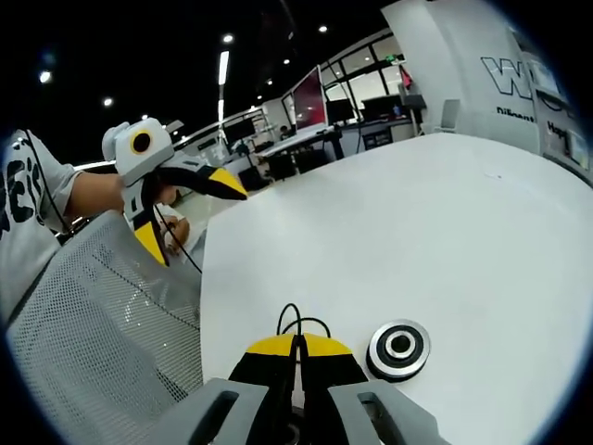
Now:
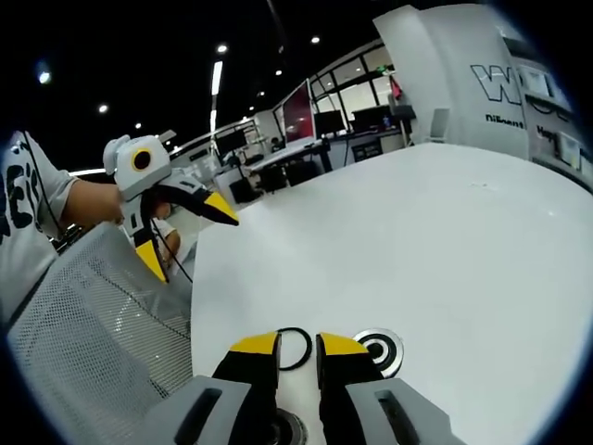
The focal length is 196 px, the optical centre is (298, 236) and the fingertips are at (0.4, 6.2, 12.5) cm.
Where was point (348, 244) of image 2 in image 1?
[364, 232]
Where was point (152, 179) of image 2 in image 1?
[153, 162]
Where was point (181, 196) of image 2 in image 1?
[184, 176]
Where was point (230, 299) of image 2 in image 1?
[241, 290]
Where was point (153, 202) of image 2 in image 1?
[156, 186]
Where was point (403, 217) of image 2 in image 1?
[419, 205]
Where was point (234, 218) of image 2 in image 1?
[242, 192]
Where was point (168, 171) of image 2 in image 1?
[170, 153]
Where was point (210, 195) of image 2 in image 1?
[215, 170]
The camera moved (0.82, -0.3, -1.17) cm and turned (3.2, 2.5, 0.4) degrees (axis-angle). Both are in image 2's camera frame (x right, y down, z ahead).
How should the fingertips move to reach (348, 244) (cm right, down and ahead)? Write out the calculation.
In image 1: (364, 232)
Lens distortion: small
Without the rotation = (364, 232) rotated by (-3.2, -2.5, -0.4) degrees = (355, 243)
Shift in x = 355 - 348 = 7 px, too small to triangulate
Depth by eye ~ 25.5 cm
Right of the camera ~ 6.8 cm
Down from the camera ~ 1.1 cm
From the fingertips = (right, down, depth) - fingertips = (6.8, 1.1, 25.5) - (0.4, 6.2, 12.5) = (6.4, -5.1, 13.0) cm
Between the fingers? no
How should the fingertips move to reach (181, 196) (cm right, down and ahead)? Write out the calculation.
In image 1: (184, 176)
Lens distortion: too large to triangulate
Depth by eye ~ 20.8 cm
Right of the camera ~ -14.4 cm
Down from the camera ~ -4.9 cm
From the fingertips = (right, down, depth) - fingertips = (-14.4, -4.9, 20.8) - (0.4, 6.2, 12.5) = (-14.8, -11.1, 8.3) cm
Between the fingers? no
